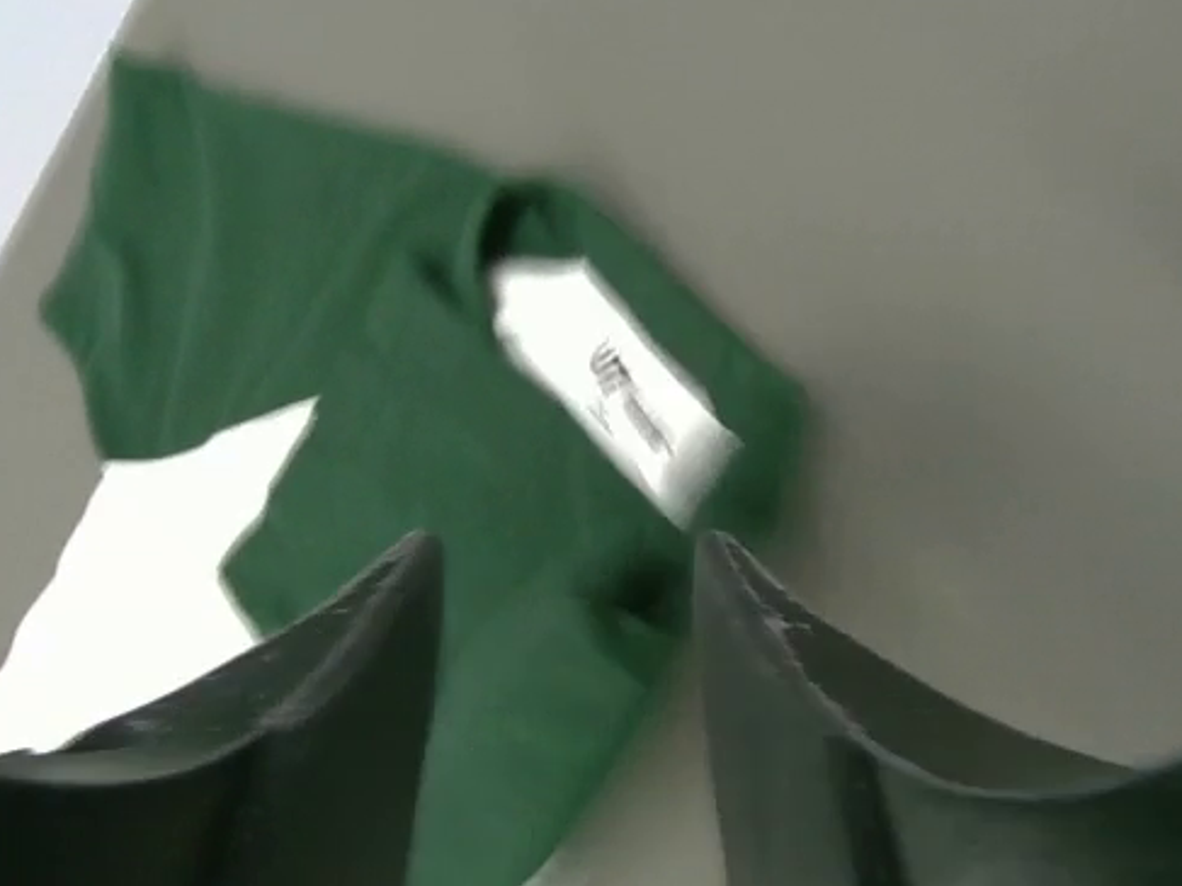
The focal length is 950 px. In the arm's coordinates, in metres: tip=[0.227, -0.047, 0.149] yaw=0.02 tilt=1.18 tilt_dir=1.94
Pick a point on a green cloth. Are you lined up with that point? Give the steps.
Green cloth: at (374, 355)
Where the gripper would land if lowered vertically: (900, 557)
Offset right in the image ≈ -0.205 m
Offset up in the image ≈ 0.082 m
Image right, in the arm's axes = (cos(yaw), sin(yaw)) = (cos(0.02), sin(0.02)) = (1.000, 0.020)
Image up, in the arm's axes = (-sin(yaw), cos(yaw)) = (-0.020, 1.000)
Move = offset right * image right + offset up * image up = -0.205 * (1.000, 0.020) + 0.082 * (-0.020, 1.000) = (-0.207, 0.078) m
Target = tip + move = (0.227, -0.047) + (-0.207, 0.078) = (0.020, 0.031) m
Length of the move = sqrt((-0.207)^2 + 0.078^2) = 0.221 m
Lined up (within 0.02 m)? 0.221 >= 0.02, so no
